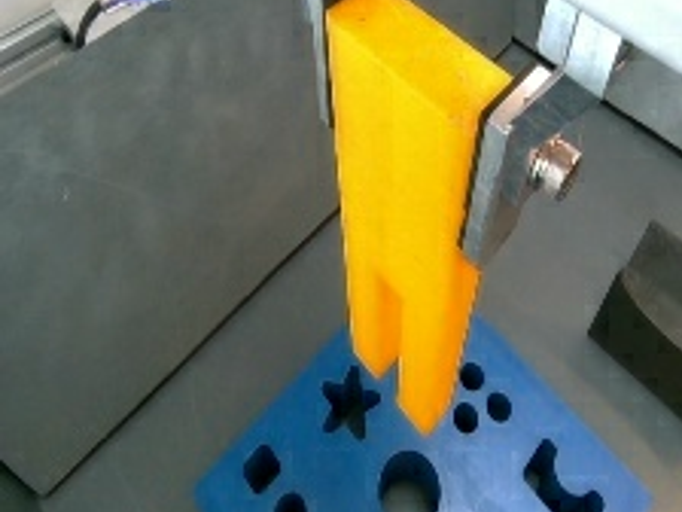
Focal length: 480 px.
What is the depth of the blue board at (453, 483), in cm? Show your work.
Physical size ≈ 30.6 cm
Edges: (202, 483), (637, 483)
Size in pixels = 637 − 202 = 435 px
Distance = focal length × physical size ÷ size in pixels = 480 × 30.6 ÷ 435 = 33.8 cm
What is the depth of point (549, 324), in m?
0.448
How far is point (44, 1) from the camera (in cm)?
70.2
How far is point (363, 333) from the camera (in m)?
0.228
